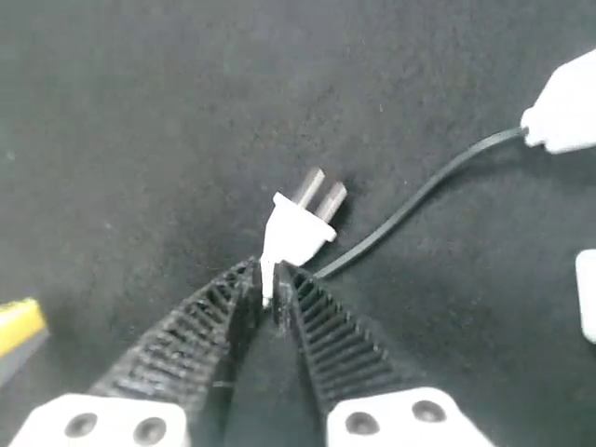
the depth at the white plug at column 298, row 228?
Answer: 14.8 centimeters
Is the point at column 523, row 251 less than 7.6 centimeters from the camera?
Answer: No
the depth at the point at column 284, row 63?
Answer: 17.3 centimeters
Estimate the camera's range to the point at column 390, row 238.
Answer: 15.6 centimeters
